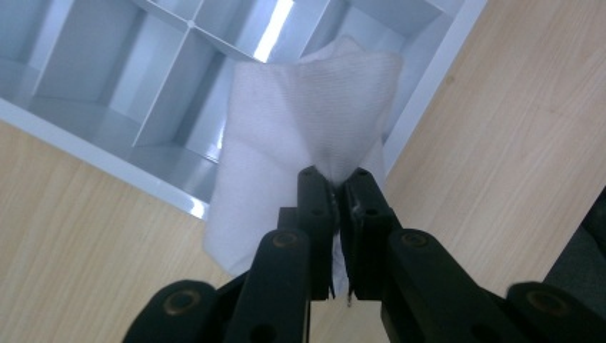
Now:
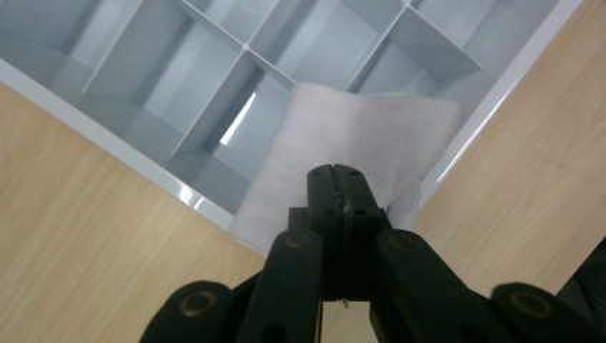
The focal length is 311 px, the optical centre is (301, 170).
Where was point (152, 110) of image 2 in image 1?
[118, 110]
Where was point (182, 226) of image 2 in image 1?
[165, 224]
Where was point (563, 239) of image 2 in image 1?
[564, 188]
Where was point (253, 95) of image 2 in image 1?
[217, 79]
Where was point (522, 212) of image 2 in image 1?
[516, 165]
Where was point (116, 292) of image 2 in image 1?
[110, 298]
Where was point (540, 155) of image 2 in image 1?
[527, 102]
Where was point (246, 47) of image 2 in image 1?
[192, 25]
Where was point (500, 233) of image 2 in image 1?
[496, 190]
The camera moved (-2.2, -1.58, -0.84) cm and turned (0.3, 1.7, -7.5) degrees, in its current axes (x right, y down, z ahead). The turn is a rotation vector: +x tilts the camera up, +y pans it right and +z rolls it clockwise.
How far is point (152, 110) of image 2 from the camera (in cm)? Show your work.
In image 1: (118, 110)
Lens distortion: small
Corrected for the turn = (118, 110) rotated by (-0.3, -1.7, 7.5) degrees = (115, 86)
Disparity in x = 115 - 152 = -37 px
Pixels from centre = 115 - 301 = -186 px
Depth = (focal length * move right - pixels from centre * move ahead) / disparity = (311 * (-2.2) - (-186) * (-0.84)) / (-37) = (-684.2 - 156.24) / (-37) = -840.44 / (-37) = 22.7 cm
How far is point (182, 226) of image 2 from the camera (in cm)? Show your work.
In image 1: (165, 224)
Lens distortion: small
Corrected for the turn = (165, 224) rotated by (-0.3, -1.7, 7.5) degrees = (148, 207)
Disparity in x = 148 - 182 = -34 px
Pixels from centre = 148 - 301 = -153 px
Depth = (focal length * move right - pixels from centre * move ahead) / disparity = (311 * (-2.2) - (-153) * (-0.84)) / (-34) = (-684.2 - 128.52) / (-34) = -812.72 / (-34) = 23.9 cm
